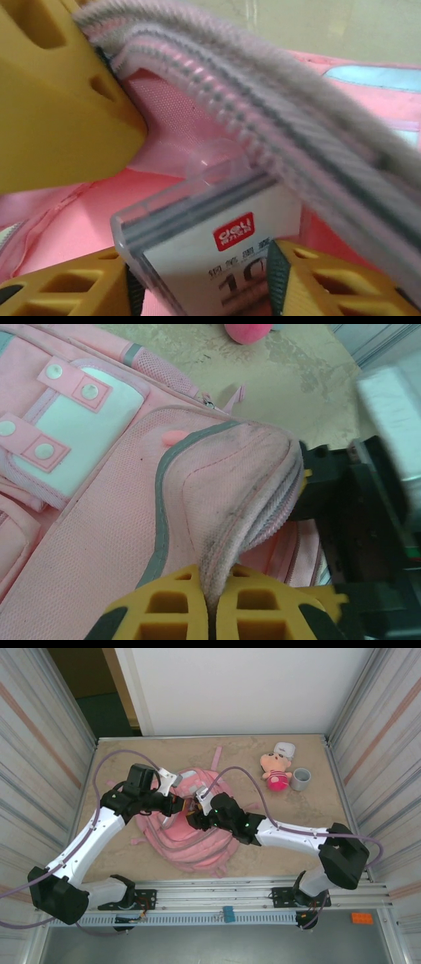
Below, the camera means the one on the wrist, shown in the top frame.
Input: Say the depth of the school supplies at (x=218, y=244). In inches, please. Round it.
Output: 3 in
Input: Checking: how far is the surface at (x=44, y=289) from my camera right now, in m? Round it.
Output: 0.06 m
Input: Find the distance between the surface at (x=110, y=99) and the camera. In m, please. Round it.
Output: 0.06 m
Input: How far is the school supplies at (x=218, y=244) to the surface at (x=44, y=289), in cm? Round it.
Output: 4 cm
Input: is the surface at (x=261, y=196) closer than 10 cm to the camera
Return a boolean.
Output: True
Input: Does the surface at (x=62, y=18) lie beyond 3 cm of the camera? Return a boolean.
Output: True
